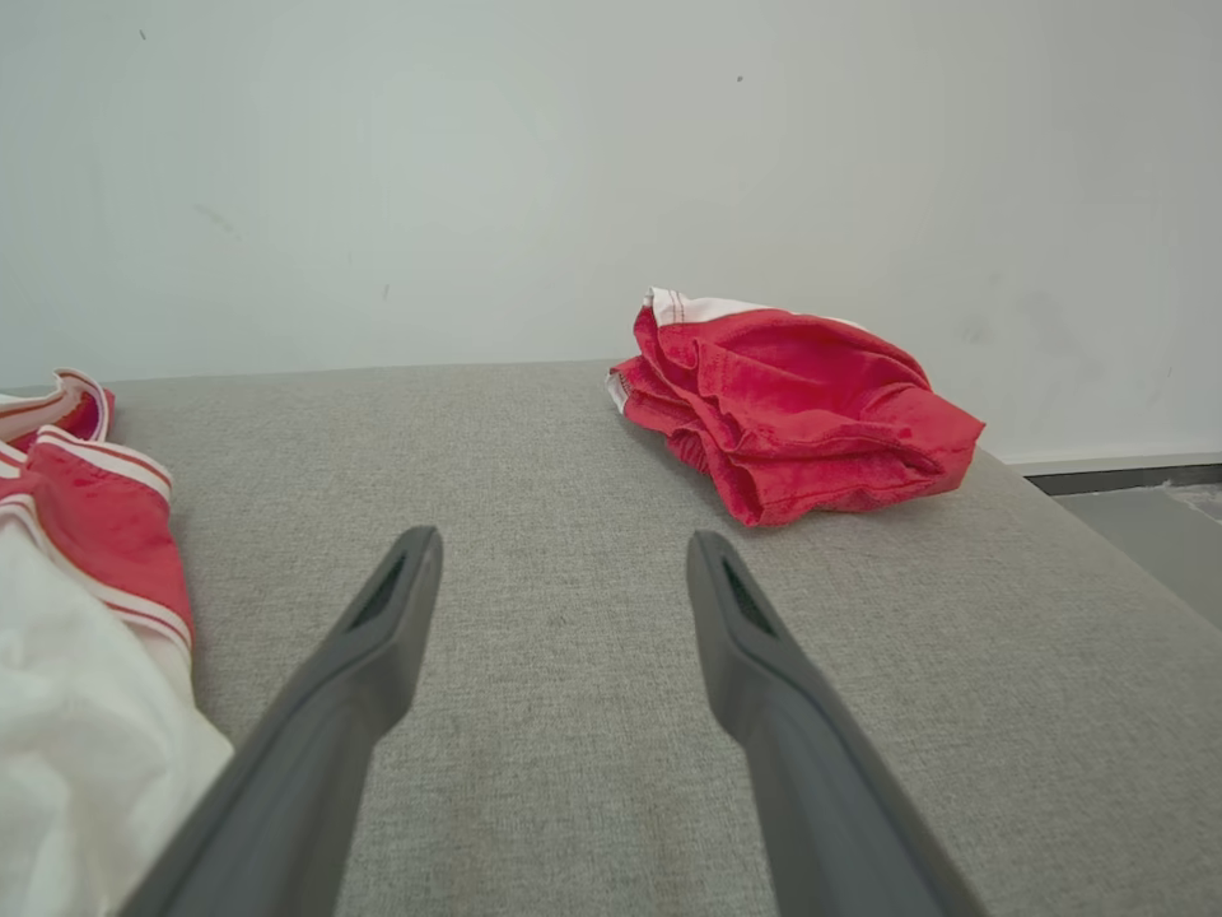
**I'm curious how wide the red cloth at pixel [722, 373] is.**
186 millimeters

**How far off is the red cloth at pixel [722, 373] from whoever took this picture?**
323 millimeters

